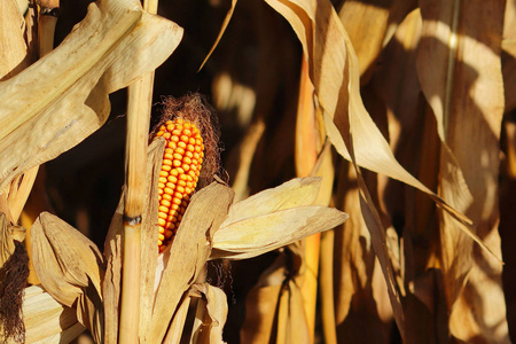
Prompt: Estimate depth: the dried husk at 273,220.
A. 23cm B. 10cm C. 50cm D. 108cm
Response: D.

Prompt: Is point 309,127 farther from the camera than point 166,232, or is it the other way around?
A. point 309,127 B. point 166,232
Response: A.

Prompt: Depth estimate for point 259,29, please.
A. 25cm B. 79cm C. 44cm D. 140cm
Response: D.

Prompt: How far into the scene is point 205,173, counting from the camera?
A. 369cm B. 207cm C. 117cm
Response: C.

